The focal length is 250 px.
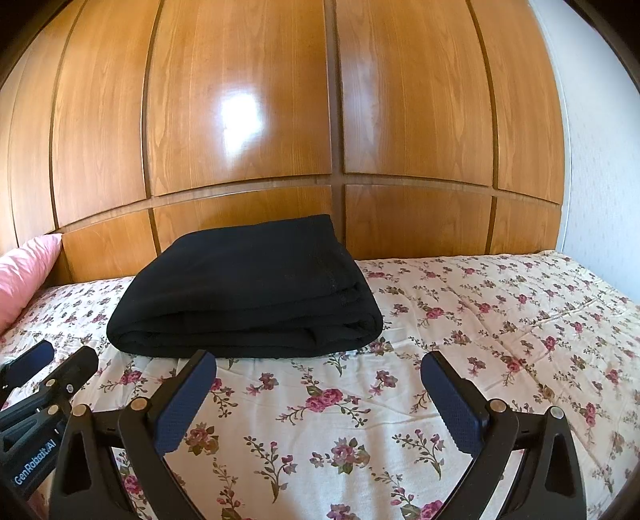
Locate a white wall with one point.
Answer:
(600,160)

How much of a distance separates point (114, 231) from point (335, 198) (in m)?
0.488

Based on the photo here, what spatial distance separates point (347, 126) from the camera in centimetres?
37.9

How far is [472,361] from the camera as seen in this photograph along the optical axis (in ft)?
0.616

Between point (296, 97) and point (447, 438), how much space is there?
501 millimetres

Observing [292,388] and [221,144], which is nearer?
[292,388]

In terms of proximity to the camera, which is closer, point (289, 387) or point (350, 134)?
point (289, 387)

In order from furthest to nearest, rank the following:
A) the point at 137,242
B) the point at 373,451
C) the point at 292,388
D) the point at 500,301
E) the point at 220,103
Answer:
the point at 137,242, the point at 220,103, the point at 500,301, the point at 292,388, the point at 373,451

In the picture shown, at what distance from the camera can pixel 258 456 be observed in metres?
0.120

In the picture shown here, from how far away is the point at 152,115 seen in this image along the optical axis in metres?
0.320

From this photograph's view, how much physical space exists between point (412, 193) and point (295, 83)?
30.5cm

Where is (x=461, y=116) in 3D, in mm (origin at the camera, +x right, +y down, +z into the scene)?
(307, -346, 374)

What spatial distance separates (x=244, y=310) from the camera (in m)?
0.197

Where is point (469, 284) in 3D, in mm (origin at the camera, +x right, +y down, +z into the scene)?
(236, 10, 333)

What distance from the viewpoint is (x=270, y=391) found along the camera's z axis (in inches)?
6.80

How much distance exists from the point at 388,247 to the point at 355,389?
0.348m

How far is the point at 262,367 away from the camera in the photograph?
197 mm

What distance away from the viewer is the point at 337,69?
331 mm
